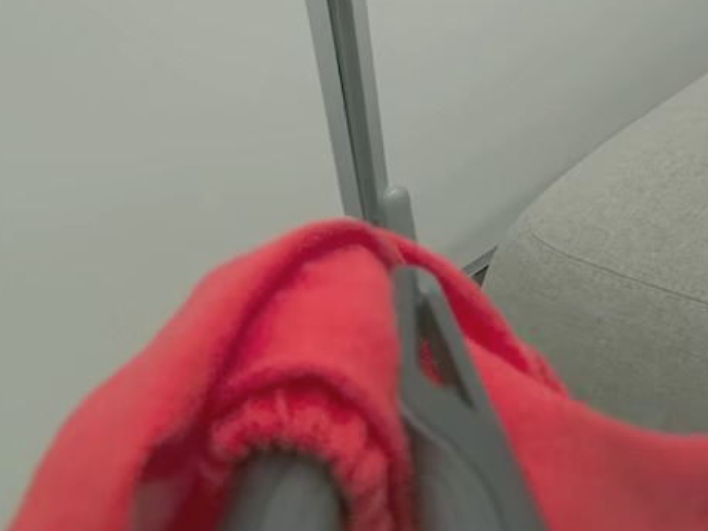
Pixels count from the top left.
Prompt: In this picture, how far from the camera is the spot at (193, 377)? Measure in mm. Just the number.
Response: 81

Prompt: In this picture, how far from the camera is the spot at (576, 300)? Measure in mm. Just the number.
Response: 489

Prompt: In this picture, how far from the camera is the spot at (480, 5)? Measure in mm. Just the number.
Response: 841

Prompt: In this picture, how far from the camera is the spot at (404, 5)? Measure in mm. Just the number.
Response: 759

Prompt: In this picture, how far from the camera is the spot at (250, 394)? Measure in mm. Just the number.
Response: 78

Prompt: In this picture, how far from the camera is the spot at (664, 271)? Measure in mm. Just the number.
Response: 455

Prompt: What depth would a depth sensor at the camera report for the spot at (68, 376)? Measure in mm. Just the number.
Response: 620

